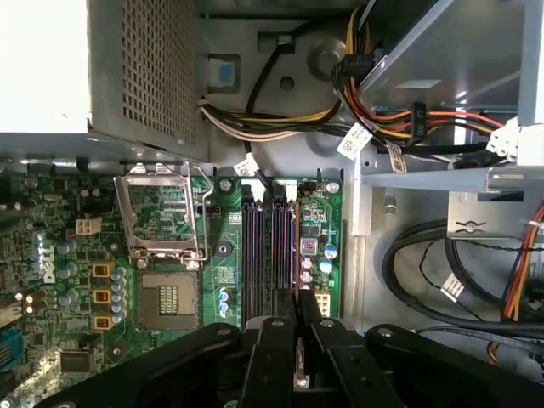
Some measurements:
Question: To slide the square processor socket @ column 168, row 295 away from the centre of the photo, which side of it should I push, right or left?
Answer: right

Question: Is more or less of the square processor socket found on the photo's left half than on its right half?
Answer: more

